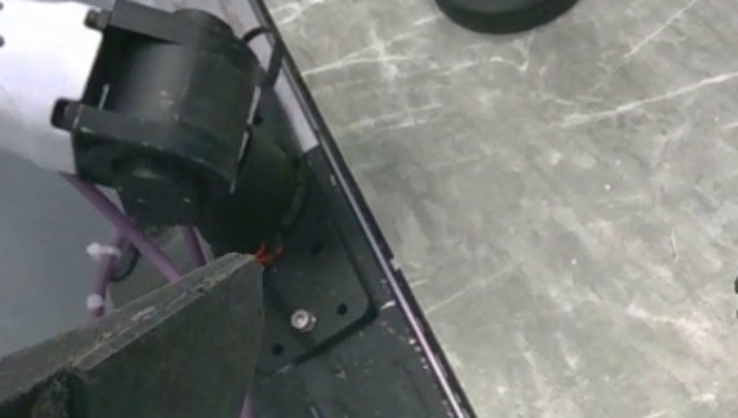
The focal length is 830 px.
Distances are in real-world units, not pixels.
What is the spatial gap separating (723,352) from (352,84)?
273 millimetres

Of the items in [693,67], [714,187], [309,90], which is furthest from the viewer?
[309,90]

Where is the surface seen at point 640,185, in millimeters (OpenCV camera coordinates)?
(142, -12, 416)

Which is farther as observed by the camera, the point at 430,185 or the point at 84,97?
the point at 430,185

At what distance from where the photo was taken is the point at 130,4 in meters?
0.38

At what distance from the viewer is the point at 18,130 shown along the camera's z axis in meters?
0.38

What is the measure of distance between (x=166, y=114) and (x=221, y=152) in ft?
0.09

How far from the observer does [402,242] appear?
18.13 inches

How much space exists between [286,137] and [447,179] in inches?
4.29

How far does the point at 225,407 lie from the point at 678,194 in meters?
0.32

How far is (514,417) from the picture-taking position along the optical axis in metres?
0.40

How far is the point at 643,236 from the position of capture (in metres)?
0.40

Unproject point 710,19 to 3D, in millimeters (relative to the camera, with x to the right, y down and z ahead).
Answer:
(192, -107, 436)

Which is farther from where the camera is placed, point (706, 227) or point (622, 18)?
point (622, 18)

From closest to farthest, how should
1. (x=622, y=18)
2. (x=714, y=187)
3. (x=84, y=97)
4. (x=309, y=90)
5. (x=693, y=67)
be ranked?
(x=84, y=97) → (x=714, y=187) → (x=693, y=67) → (x=622, y=18) → (x=309, y=90)

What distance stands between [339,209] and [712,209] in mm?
207

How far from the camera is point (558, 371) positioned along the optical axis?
39.7 centimetres

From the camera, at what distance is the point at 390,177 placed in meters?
0.48

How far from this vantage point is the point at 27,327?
0.54m

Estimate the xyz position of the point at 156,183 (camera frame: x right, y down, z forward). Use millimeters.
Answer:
(-90, -12, 384)

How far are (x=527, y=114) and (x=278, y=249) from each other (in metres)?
0.16

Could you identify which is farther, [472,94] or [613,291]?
[472,94]

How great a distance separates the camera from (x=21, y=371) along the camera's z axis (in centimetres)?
10.1
